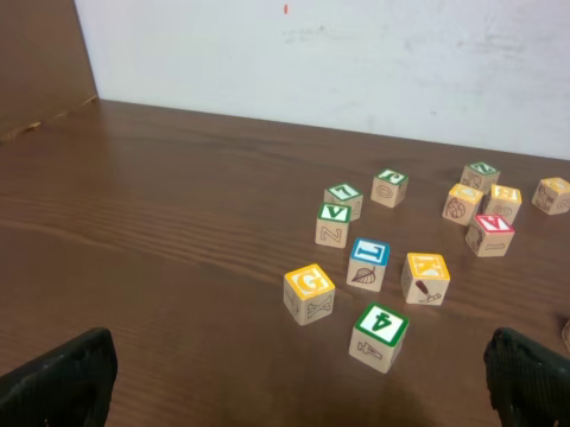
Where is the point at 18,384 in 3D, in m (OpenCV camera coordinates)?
(-0.045, 0.029, 0.067)

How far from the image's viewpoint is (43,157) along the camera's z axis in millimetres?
519

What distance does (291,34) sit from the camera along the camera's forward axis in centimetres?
56.1

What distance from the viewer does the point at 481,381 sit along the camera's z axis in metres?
0.259

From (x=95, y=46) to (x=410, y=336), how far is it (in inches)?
26.50

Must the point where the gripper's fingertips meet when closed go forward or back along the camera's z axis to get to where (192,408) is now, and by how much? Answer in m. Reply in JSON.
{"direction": "forward", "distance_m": 0.148}

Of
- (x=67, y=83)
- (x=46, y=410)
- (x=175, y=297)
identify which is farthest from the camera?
(x=67, y=83)

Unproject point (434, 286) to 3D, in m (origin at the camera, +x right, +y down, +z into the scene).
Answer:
(0.119, 0.058, 0.302)

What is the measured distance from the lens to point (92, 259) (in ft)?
1.166

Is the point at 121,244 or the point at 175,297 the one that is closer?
the point at 175,297

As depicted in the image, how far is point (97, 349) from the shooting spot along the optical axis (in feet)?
0.293

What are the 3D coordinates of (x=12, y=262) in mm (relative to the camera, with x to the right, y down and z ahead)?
(-244, 44, 351)

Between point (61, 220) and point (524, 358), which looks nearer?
point (524, 358)

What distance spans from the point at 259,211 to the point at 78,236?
0.592ft

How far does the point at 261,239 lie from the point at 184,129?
0.986 feet

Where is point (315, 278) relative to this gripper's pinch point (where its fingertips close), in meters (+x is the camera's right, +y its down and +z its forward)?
(0.022, 0.016, 0.203)

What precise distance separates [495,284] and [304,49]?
0.414 m

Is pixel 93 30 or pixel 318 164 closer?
pixel 318 164

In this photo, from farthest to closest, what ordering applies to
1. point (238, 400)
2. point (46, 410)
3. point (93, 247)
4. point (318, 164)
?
1. point (318, 164)
2. point (93, 247)
3. point (238, 400)
4. point (46, 410)

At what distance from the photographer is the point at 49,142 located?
557 millimetres

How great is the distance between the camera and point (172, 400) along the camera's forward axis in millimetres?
247

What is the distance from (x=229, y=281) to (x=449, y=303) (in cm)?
18.7

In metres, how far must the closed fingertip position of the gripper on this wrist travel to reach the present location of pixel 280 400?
0.175

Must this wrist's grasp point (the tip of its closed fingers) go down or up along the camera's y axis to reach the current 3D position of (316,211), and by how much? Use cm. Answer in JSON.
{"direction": "up", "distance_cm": 3.6}

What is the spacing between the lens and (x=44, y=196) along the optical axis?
0.440 meters

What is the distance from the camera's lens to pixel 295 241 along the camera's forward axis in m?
0.382

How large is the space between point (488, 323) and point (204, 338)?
22.2 centimetres
